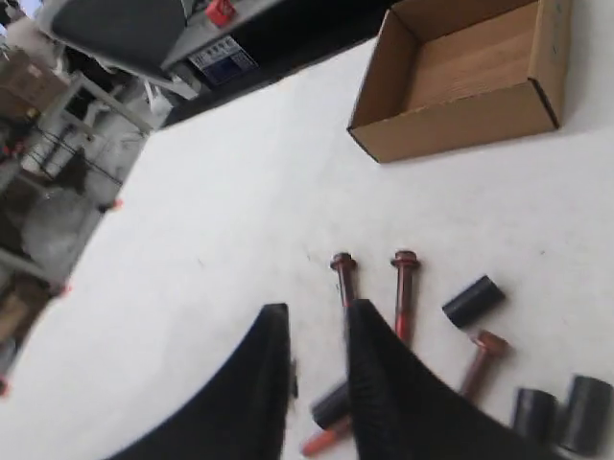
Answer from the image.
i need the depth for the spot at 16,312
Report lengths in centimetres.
214.1 centimetres.
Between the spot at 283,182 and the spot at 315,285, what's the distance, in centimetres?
13.0 centimetres.
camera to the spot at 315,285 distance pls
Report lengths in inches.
13.8 inches.
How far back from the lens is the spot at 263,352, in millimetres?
97 millimetres.
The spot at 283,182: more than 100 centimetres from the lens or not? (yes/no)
No.
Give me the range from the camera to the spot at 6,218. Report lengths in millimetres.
2376 millimetres.
